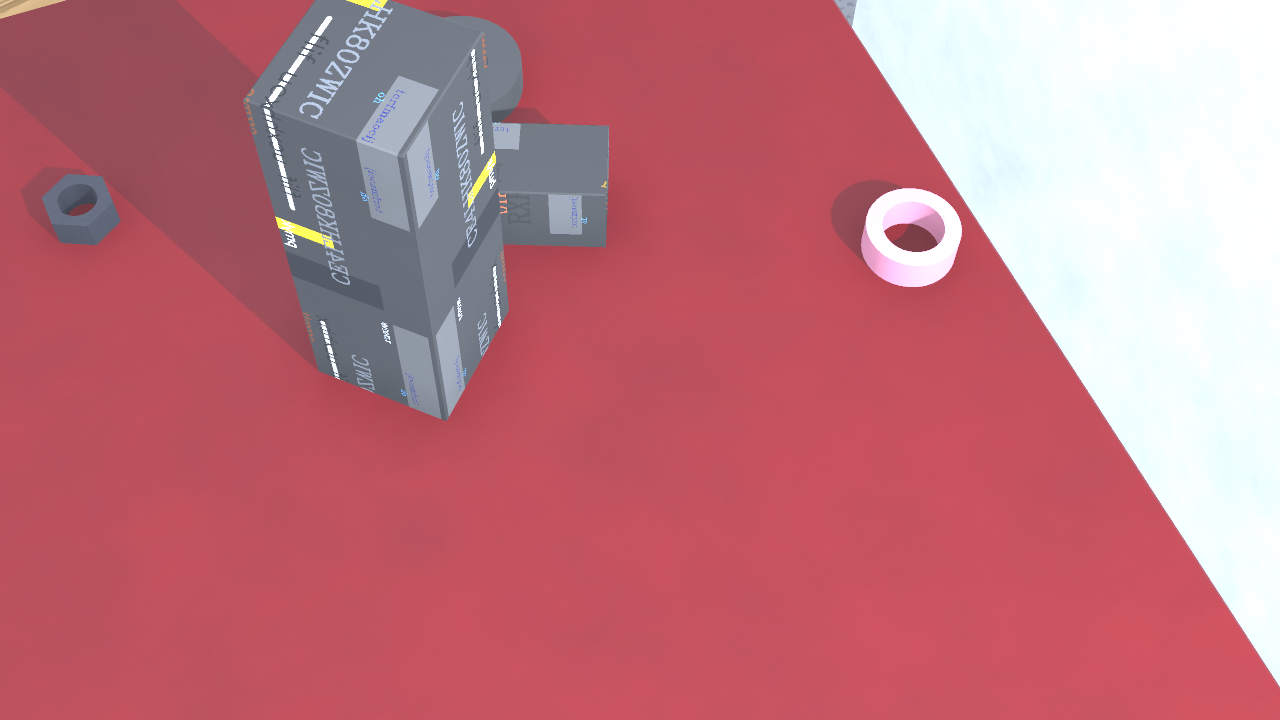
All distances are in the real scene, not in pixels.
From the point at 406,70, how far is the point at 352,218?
0.227 ft

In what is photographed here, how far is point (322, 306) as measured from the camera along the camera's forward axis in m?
0.773

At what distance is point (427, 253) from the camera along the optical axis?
0.707 meters

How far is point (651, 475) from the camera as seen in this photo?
0.806 metres

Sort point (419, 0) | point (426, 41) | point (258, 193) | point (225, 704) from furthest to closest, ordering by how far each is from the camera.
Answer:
1. point (419, 0)
2. point (258, 193)
3. point (225, 704)
4. point (426, 41)

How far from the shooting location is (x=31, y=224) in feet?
2.873

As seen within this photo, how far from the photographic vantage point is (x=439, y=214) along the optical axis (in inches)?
27.72

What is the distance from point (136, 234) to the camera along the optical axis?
0.874m

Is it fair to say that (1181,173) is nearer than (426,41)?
No

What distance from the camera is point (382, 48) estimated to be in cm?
67.1

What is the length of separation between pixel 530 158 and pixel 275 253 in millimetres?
143

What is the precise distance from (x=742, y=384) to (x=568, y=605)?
0.475 feet

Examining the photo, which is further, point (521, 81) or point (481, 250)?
point (521, 81)

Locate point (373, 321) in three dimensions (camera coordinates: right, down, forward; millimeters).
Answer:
(-121, -17, 764)

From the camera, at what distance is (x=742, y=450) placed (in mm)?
814

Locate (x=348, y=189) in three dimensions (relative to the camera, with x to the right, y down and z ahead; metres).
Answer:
(-0.118, -0.069, 0.679)

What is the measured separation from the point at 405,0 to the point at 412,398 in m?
0.270
